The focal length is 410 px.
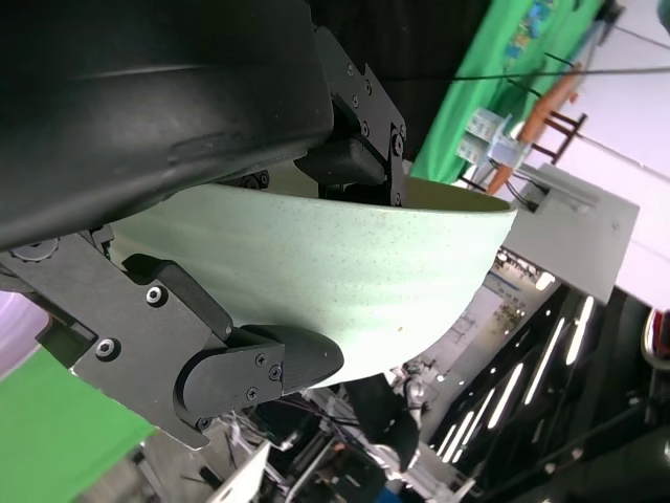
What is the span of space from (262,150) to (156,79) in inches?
0.87

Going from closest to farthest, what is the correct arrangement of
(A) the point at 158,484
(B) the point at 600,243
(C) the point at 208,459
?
1. (B) the point at 600,243
2. (C) the point at 208,459
3. (A) the point at 158,484

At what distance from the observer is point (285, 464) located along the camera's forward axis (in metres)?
3.035

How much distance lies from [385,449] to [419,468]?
0.467 m

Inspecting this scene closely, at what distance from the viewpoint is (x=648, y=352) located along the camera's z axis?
13.674 feet

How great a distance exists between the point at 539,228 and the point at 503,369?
506.4 cm

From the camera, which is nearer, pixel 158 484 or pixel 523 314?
pixel 158 484

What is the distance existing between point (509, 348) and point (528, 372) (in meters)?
0.387

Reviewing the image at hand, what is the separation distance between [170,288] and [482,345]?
20.625ft

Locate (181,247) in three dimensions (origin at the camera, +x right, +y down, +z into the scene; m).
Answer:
(-0.049, -0.001, 0.126)

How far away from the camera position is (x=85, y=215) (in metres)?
0.063

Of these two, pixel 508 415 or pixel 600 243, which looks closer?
pixel 600 243

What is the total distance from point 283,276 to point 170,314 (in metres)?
0.042

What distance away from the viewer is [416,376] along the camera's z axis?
2.203 metres

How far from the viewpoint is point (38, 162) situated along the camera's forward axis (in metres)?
0.057

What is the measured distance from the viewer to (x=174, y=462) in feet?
9.561

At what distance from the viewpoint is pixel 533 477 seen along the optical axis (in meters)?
4.819

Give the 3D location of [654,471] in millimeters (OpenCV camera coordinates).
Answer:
(2540, 1773, 3309)

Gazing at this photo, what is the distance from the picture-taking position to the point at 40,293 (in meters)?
0.068

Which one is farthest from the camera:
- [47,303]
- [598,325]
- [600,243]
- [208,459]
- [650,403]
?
[598,325]

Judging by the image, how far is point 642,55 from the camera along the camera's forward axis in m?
1.456

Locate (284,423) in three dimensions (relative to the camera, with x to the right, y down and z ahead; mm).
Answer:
(-409, 1207, 2899)

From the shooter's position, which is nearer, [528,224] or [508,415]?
[528,224]
